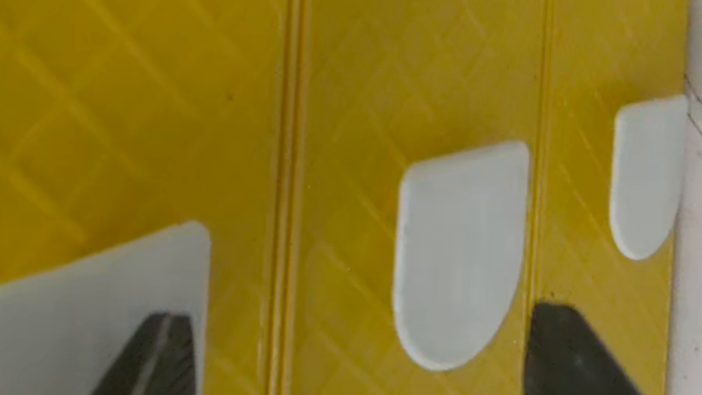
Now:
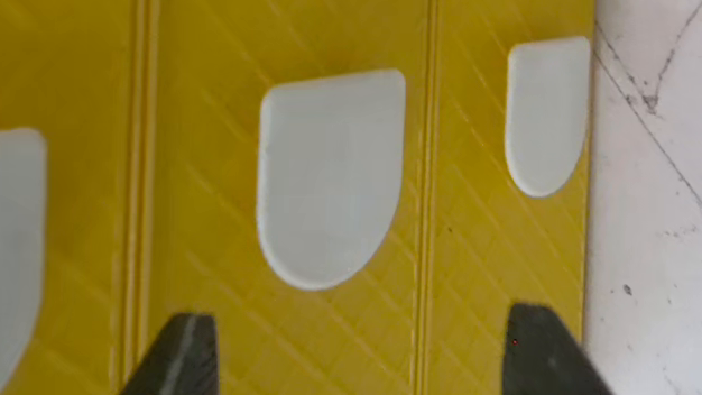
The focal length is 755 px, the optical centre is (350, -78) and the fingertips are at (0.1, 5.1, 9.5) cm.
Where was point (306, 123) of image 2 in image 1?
[440, 202]
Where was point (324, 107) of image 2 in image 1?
[456, 184]
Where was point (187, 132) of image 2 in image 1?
[326, 212]
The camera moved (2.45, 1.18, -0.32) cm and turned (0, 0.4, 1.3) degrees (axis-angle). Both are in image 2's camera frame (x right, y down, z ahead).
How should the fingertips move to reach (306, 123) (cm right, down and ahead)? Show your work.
In image 1: (440, 202)
Lens distortion: small
Corrected for the turn = (440, 202) rotated by (0, -0.4, -1.3) degrees = (441, 200)
Disparity in x = 441 − 306 = 135 px
Pixels from centre = 441 − 350 = 91 px
Depth = (focal length × move right − pixels from centre × move ahead) / disparity = (755 × 2.45 − 91 × (-0.32)) / 135 = (1849.75 − (-29.12)) / 135 = 1878.87 / 135 = 13.9 cm
Right of the camera ≈ -0.8 cm
Down from the camera ≈ 3.5 cm
From the fingertips = (right, down, depth) − fingertips = (-0.8, 3.5, 13.9) − (0.1, 5.1, 9.5) = (-0.9, -1.6, 4.4) cm
Is that point where the fingertips would close? no
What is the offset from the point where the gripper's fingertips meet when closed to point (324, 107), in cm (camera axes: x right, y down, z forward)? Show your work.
In image 1: (456, 184)
Lens distortion: small
Corrected for the turn = (456, 184) rotated by (0, -0.4, -1.3) degrees = (457, 181)
Disparity in x = 457 − 324 = 133 px
Pixels from centre = 457 − 350 = 107 px
Depth = (focal length × move right − pixels from centre × move ahead) / disparity = (755 × 2.45 − 107 × (-0.32)) / 133 = (1849.75 − (-34.24)) / 133 = 1883.99 / 133 = 14.2 cm
Right of the camera ≈ -0.5 cm
Down from the camera ≈ 3.2 cm
From the fingertips = (right, down, depth) − fingertips = (-0.5, 3.2, 14.2) − (0.1, 5.1, 9.5) = (-0.6, -1.9, 4.7) cm
Is that point where the fingertips would close? no
